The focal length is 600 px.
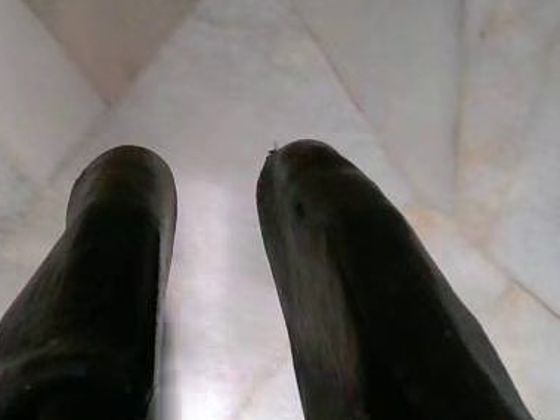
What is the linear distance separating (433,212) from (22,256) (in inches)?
17.51

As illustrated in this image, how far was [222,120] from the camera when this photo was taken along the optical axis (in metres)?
0.633

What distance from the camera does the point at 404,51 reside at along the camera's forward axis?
67.5cm

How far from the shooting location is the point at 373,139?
2.187ft

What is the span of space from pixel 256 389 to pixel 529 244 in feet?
1.137

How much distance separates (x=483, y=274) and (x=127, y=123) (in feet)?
1.393

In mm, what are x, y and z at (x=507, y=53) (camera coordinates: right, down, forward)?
(247, -170, 703)

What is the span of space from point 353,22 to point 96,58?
27.6 cm

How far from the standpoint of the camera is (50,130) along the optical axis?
60.0cm

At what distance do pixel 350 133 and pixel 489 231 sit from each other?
0.629 feet

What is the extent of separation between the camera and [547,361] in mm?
709

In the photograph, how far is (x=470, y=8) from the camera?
0.694 m

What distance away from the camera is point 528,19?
70.8 centimetres

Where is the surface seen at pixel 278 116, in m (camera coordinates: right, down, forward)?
(-0.003, -0.099, 0.645)

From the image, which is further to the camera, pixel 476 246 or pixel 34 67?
pixel 476 246

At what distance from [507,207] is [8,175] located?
0.544 meters

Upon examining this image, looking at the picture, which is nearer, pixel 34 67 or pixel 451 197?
pixel 34 67

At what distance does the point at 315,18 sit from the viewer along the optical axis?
65.5cm

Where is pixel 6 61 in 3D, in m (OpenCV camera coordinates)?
(-0.282, -0.154, 0.594)

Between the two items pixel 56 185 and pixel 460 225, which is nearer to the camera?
pixel 56 185

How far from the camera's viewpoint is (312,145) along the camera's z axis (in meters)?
0.105
